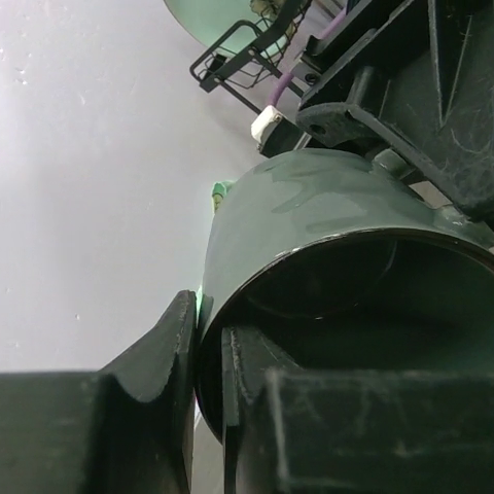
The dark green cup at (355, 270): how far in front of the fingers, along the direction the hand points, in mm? 17 mm
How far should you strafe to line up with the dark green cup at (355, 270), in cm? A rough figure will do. right by 5 cm
